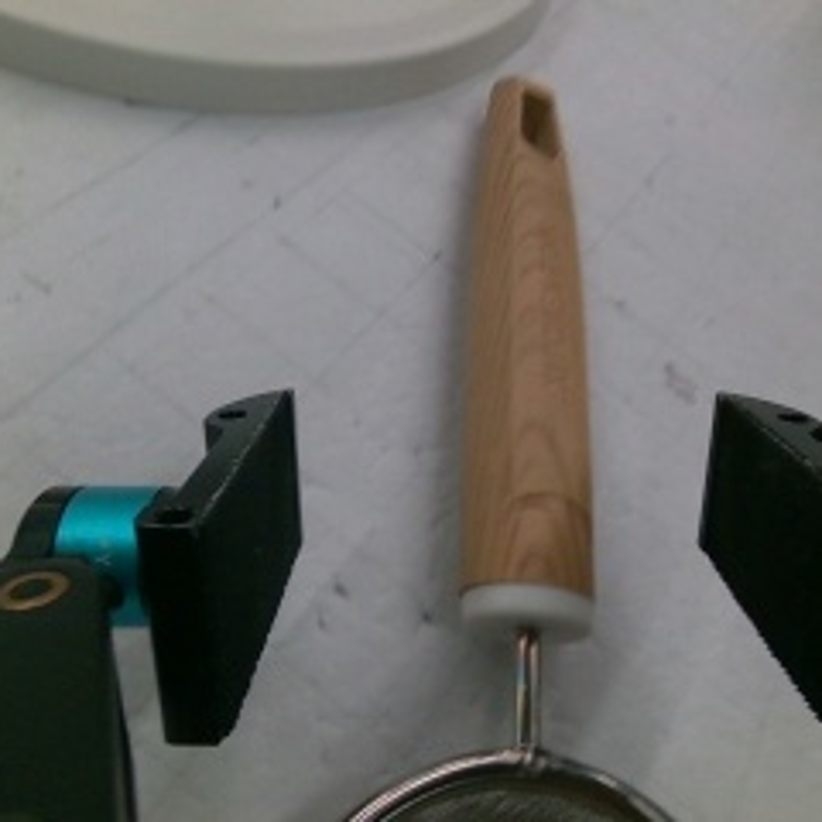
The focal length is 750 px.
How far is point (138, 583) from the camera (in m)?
0.07
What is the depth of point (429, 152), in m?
0.17
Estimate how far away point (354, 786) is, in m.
0.10
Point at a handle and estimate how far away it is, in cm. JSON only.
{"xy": [525, 460], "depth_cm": 11.3}
